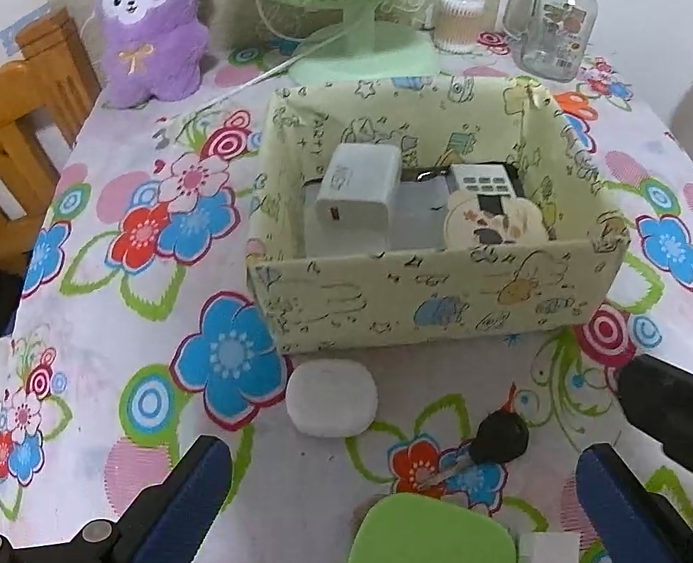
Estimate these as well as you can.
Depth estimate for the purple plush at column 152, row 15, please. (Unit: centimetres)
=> 37.0 centimetres
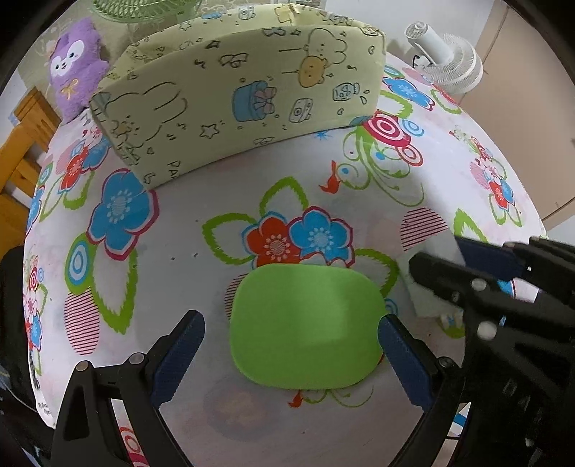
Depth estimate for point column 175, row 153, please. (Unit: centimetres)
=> 12.6 centimetres
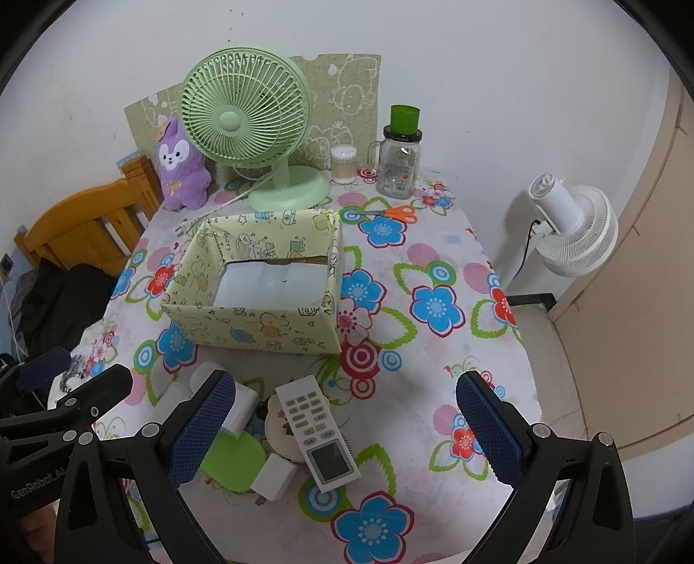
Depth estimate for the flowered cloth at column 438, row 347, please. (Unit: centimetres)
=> 32.1 centimetres
